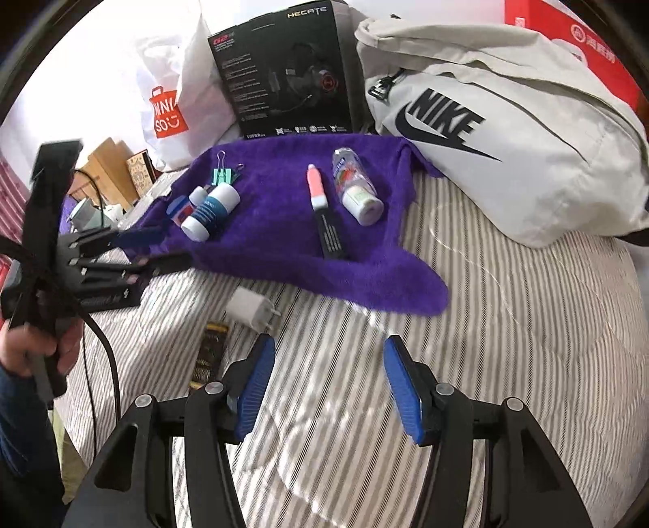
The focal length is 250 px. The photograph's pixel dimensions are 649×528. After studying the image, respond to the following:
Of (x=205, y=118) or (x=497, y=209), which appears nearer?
(x=497, y=209)

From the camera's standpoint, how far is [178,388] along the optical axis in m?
0.180

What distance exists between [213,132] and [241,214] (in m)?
0.229

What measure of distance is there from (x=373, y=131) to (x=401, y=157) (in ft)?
0.488

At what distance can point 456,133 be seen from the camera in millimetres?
190

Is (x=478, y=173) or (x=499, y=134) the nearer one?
(x=499, y=134)

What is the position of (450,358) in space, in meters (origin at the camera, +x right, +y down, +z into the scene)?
(0.089, 0.060, 0.162)

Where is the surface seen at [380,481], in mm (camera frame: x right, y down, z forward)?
(34, 136, 123)

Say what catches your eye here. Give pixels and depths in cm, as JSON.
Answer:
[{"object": "striped bedding", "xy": [507, 345], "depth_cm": 15.6}, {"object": "white charger plug", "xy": [251, 309], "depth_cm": 18.8}, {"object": "purple towel", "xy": [284, 228], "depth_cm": 25.5}, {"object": "green binder clip", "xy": [222, 172], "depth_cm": 32.1}, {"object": "dark gold-printed packet", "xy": [209, 357], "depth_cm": 18.5}, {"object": "grey Nike bag", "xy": [507, 134], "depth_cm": 14.3}]

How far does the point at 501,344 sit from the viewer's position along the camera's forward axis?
0.158 metres

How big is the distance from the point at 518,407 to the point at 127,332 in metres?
0.353

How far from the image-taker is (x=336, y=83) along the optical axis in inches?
10.96

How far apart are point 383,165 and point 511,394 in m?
0.276

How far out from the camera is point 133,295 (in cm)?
13.2

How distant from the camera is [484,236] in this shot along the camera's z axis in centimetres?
21.5

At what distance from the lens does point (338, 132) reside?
35.1 cm

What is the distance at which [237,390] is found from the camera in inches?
2.92

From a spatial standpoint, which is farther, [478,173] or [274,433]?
[478,173]
